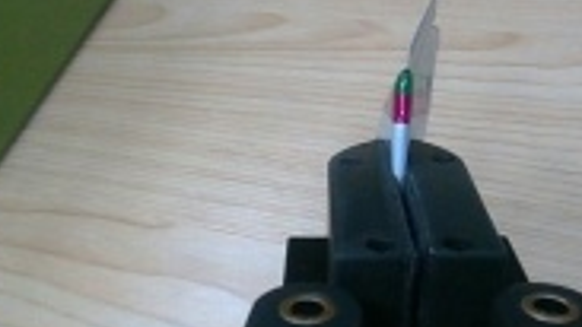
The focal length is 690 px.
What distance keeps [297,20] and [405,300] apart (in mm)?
187

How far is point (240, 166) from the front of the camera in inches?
8.44

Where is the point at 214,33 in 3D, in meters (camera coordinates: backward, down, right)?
(-0.259, -0.049, -0.028)

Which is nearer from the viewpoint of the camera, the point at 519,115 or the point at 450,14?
the point at 519,115

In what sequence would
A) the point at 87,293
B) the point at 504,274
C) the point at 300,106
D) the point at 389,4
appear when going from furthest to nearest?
1. the point at 389,4
2. the point at 300,106
3. the point at 87,293
4. the point at 504,274

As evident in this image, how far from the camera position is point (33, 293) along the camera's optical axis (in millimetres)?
198

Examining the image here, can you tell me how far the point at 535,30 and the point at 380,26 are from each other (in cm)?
5.3

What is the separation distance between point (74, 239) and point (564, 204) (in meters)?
0.141

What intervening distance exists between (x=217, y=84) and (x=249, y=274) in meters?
0.079

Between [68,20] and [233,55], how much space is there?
0.063 m

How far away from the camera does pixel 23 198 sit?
0.224 m

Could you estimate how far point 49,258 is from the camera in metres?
0.206

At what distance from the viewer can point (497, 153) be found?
0.650ft

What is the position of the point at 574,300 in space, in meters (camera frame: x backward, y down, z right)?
(-0.075, 0.015, 0.031)

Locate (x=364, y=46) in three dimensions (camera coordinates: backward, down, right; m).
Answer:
(-0.239, -0.041, 0.026)

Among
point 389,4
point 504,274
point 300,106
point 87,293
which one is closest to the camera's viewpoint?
point 504,274

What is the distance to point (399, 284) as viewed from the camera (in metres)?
0.080

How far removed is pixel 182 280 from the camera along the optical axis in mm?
192

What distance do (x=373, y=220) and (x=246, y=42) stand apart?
17.3cm

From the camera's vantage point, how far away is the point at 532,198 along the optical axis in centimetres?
18.6

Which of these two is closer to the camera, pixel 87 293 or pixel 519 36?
pixel 87 293

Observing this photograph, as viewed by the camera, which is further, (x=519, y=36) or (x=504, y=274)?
(x=519, y=36)

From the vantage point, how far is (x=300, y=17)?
0.256 m
